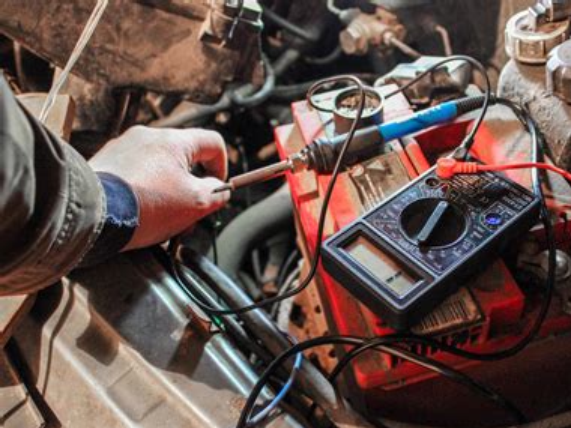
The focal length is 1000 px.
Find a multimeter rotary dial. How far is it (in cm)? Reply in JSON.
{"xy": [433, 223], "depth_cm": 54.0}
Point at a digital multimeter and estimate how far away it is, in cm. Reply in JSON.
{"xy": [427, 242], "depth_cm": 53.6}
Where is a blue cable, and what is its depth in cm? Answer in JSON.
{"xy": [280, 394], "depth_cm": 56.4}
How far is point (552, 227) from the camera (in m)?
0.554
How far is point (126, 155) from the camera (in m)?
0.641
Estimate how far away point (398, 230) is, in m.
0.545
